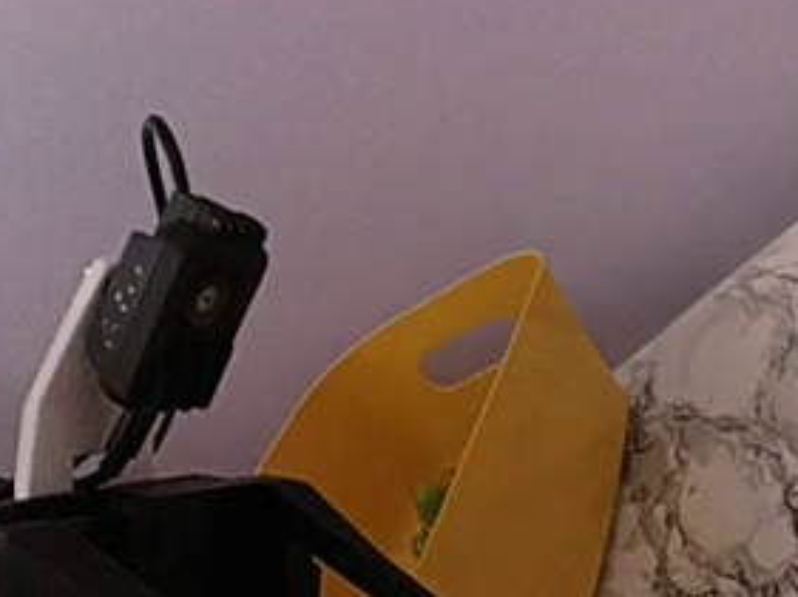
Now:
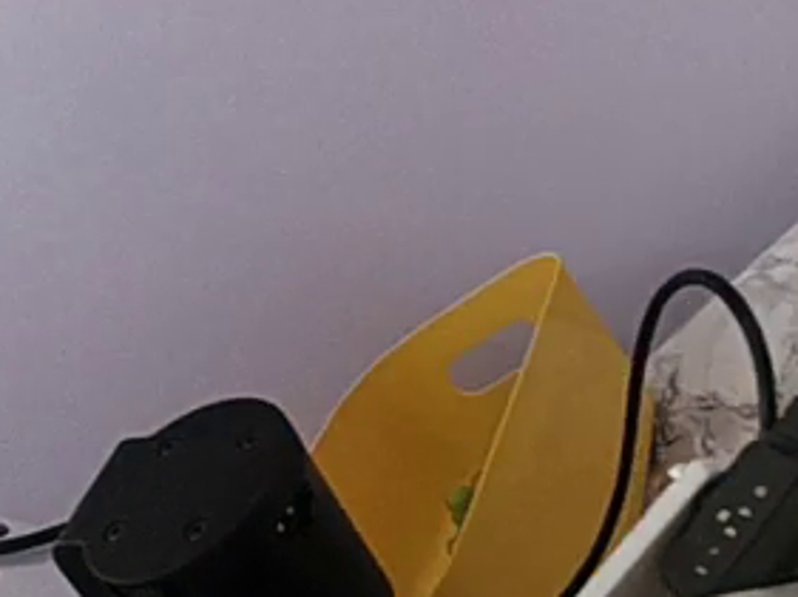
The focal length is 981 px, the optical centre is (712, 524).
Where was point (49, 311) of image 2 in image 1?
[21, 279]
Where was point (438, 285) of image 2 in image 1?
[416, 276]
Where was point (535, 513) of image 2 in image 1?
[505, 518]
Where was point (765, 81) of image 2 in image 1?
[758, 89]
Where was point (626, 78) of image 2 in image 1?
[619, 77]
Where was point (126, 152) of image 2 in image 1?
[109, 121]
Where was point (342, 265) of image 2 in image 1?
[320, 250]
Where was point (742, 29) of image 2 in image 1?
[739, 36]
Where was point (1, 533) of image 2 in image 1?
moved
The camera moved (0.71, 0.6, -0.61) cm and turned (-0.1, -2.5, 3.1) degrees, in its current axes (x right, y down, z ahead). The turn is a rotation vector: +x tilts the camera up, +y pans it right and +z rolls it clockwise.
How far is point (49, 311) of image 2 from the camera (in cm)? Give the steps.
Match in image 1: (21, 279)
Lens distortion: too large to triangulate
Depth by eye: about 53.9 cm
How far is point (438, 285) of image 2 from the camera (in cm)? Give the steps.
Match in image 1: (416, 276)
Lens distortion: too large to triangulate
Depth by eye: about 66.0 cm
